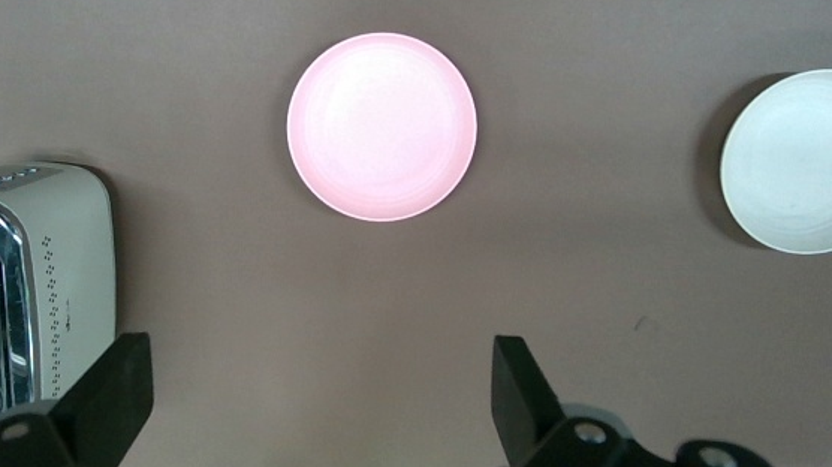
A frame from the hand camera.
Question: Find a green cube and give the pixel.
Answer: Green cube not visible.

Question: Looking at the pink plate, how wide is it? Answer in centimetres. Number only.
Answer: 20.0

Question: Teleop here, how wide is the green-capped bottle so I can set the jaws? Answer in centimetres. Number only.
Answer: Not in this picture.

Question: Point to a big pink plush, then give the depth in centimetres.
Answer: Can't see any big pink plush.

